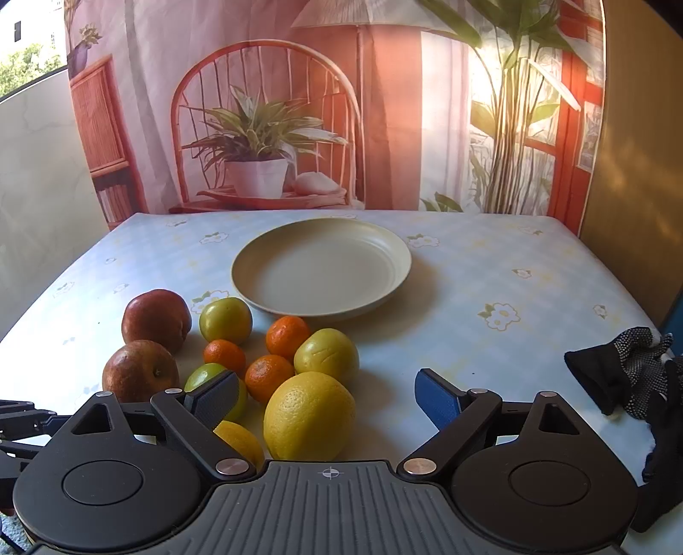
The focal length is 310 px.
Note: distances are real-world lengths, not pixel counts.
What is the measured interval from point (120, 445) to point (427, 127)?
0.622 metres

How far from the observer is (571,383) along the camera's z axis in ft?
0.690

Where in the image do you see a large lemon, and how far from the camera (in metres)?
(310, 416), 0.167 metres

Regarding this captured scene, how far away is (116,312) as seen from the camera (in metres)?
0.337

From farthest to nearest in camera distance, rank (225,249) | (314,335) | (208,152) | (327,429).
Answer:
1. (208,152)
2. (225,249)
3. (314,335)
4. (327,429)

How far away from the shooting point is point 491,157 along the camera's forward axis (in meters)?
0.516

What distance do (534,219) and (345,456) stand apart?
0.518m

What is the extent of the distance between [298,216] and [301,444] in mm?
415

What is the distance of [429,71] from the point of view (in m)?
0.441

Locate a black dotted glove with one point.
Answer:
[619, 369]

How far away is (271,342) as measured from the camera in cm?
24.9

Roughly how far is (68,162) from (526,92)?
1263 mm

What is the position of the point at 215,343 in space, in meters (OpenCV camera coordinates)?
(-0.086, 0.036, 0.240)

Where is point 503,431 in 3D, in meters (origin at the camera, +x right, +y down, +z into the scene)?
(0.053, 0.040, 0.079)

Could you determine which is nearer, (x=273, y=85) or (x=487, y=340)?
(x=487, y=340)

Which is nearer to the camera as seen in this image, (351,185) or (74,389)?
(74,389)

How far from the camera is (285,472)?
0.056 meters

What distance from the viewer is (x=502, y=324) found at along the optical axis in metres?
0.278

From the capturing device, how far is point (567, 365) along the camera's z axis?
0.225 metres
